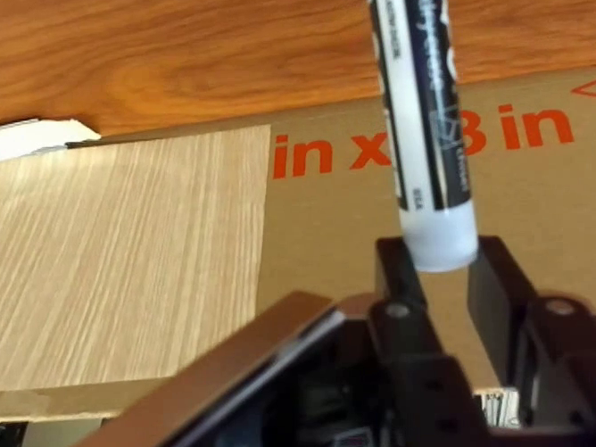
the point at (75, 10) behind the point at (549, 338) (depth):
21.3 centimeters.
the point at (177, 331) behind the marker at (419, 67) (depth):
17.0 centimeters.
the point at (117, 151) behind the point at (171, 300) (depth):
7.5 centimeters.
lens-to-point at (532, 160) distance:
31.9 centimeters.
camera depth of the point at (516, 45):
32.8 centimeters.
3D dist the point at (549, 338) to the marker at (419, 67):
6.6 centimeters.
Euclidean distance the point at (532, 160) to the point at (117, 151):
24.1 centimeters.
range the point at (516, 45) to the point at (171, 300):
21.7 centimeters.
